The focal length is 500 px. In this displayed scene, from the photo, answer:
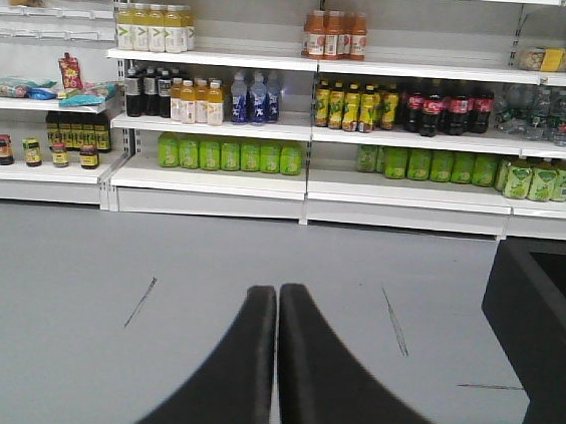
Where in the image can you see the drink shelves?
(257,178)

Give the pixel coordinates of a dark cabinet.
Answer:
[548, 315]

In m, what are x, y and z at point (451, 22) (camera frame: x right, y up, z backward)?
(0.749, 0.849, -2.218)

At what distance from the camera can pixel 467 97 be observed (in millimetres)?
2165

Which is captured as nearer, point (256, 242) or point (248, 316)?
point (248, 316)

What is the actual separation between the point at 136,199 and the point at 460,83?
1.544 m

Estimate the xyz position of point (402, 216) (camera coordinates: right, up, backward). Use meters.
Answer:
(0.528, -0.017, -2.206)

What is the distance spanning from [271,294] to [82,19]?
2530mm

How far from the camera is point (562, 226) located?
2178 mm

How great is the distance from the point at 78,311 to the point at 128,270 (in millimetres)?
265

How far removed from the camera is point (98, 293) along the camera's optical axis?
1.695m

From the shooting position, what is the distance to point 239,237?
6.915ft

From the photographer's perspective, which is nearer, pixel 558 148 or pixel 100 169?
pixel 558 148

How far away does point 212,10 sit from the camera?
2.254 metres

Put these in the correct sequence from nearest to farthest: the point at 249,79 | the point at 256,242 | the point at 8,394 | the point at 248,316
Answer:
the point at 248,316 < the point at 8,394 < the point at 256,242 < the point at 249,79

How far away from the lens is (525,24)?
86.91 inches

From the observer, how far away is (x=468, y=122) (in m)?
2.240

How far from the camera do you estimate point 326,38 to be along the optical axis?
208.6 cm

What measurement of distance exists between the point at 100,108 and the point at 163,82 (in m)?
0.292
